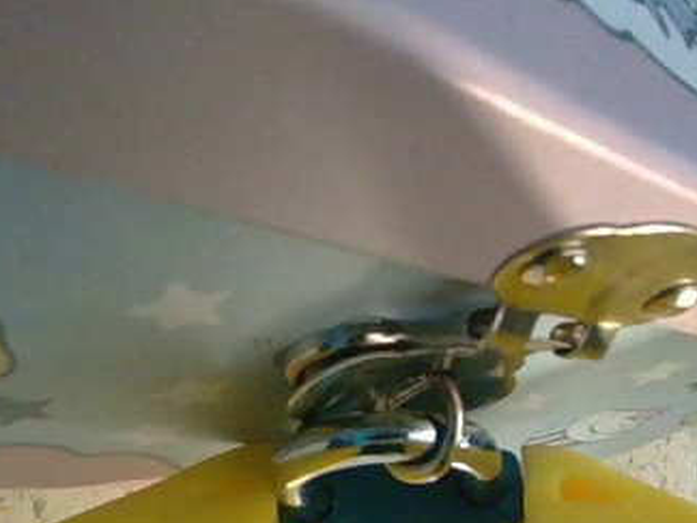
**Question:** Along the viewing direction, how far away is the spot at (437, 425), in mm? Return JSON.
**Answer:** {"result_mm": 75}

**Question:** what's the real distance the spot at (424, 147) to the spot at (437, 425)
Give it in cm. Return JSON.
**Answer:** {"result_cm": 3.3}

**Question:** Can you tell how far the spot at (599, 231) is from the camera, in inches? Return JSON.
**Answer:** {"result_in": 2.4}

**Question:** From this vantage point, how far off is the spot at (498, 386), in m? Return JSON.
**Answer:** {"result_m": 0.085}

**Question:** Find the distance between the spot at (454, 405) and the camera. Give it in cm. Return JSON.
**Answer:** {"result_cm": 7.5}

